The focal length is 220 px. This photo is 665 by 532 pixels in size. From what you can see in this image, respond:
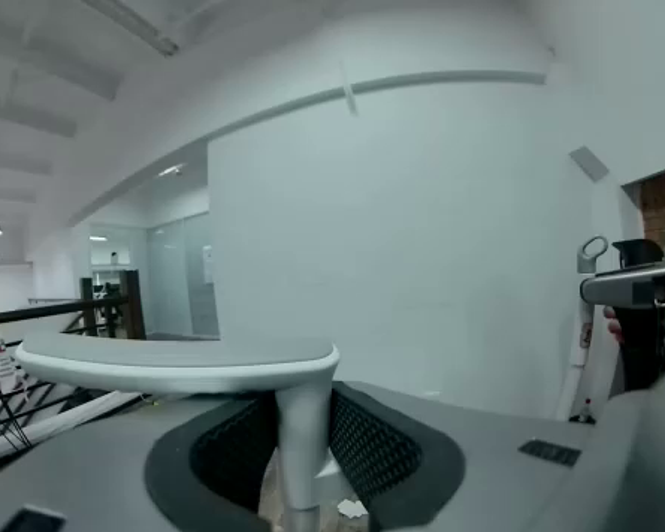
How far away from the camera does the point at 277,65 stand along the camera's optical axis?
1206 millimetres

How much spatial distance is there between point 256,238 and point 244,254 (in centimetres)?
13.0

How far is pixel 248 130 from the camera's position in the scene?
51.47 inches

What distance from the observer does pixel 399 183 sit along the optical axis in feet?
3.73

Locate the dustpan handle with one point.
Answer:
(592,253)

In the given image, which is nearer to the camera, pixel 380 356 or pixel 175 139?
pixel 380 356

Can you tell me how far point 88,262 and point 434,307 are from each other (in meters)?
5.04

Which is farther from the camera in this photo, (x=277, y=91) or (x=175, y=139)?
(x=175, y=139)

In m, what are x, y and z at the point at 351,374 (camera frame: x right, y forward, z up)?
(0.119, 1.194, -0.603)

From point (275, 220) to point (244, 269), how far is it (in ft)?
1.19

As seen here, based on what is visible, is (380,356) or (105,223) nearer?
(380,356)

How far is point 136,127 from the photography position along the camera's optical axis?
1519 mm

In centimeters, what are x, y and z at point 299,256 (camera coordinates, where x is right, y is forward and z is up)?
(-18.2, 124.4, 5.5)

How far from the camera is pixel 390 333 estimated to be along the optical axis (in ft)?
3.78

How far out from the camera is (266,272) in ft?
4.21

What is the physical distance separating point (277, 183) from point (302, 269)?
0.54 metres

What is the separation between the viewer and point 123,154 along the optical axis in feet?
5.11

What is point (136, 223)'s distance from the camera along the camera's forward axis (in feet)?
11.87
